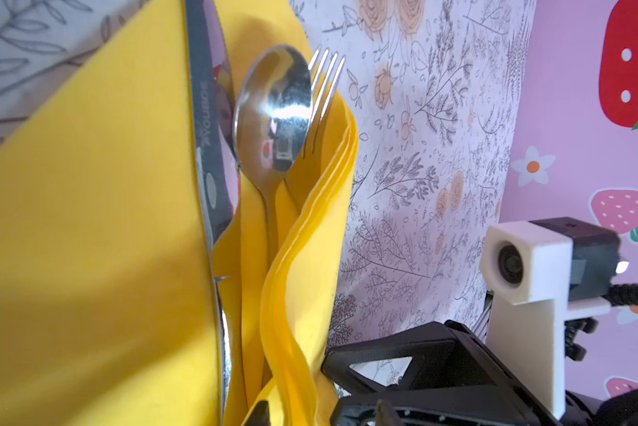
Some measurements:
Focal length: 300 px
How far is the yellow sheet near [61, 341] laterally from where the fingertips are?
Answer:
2.7 inches left
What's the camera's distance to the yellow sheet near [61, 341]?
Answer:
roughly 3.2 inches
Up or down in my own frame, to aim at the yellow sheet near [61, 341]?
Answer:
up
